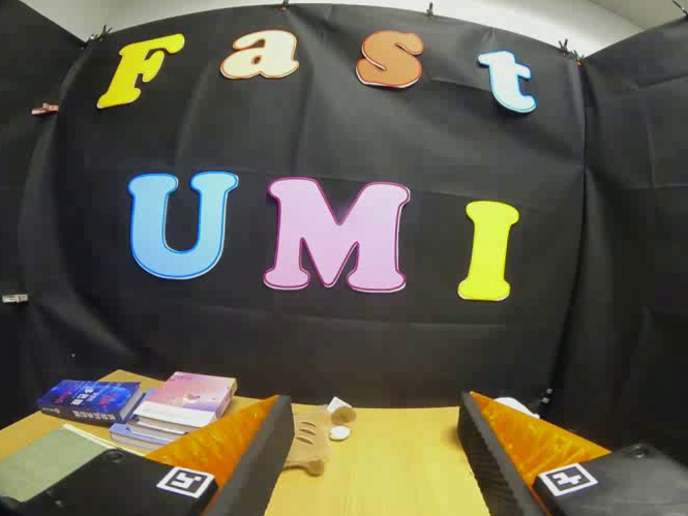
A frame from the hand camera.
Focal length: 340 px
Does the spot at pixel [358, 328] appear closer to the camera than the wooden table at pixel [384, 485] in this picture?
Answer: No.
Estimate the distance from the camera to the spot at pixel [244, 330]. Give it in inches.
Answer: 33.8
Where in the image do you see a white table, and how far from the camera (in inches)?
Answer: White table not found.
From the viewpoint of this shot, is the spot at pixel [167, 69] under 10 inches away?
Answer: No.
